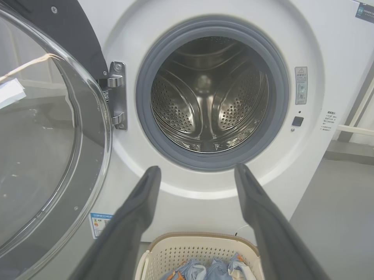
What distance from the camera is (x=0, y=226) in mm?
244

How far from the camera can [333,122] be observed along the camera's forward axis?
1.345 ft

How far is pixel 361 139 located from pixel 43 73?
2.04 metres

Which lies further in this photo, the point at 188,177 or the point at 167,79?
the point at 167,79

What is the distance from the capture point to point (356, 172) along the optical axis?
1177mm

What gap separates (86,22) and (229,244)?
555mm

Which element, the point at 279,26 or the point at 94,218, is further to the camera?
the point at 94,218

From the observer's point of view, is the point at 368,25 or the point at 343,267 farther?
the point at 343,267

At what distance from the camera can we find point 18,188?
256 mm

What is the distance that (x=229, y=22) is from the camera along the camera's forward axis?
1.151ft

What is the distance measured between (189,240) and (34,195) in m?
0.36

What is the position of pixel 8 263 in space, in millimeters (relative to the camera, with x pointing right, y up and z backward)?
(-221, -153, -235)

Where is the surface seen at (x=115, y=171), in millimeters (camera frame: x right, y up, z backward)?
(-167, -74, -462)

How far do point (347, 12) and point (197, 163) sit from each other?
424mm

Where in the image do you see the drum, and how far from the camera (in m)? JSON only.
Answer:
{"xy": [210, 97], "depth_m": 0.741}

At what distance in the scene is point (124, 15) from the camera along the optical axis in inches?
13.42

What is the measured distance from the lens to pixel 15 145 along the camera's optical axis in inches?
9.51

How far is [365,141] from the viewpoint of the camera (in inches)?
57.17
